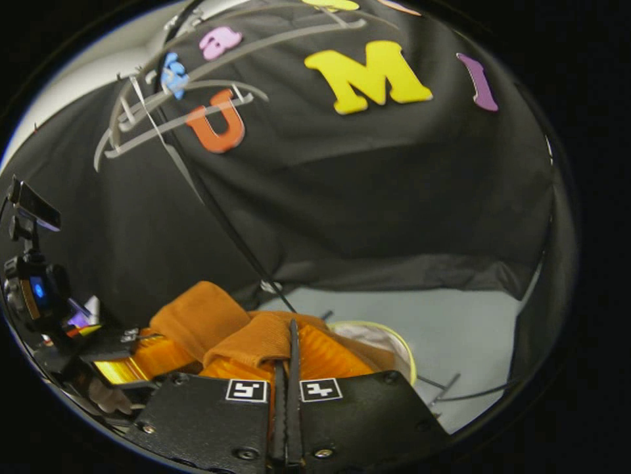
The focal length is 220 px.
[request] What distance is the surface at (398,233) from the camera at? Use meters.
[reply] 0.923
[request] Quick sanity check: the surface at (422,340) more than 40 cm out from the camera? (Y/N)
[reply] Y
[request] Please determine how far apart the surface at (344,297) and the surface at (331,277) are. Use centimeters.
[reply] 16.4
